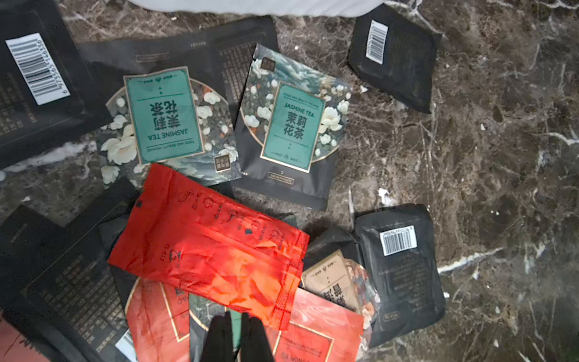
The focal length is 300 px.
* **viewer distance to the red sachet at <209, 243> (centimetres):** 15.5
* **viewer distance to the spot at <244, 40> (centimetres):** 19.2
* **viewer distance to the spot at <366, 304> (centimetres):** 22.8
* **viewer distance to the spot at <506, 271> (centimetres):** 31.9
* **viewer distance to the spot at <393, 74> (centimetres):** 26.3
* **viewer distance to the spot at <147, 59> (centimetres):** 16.2
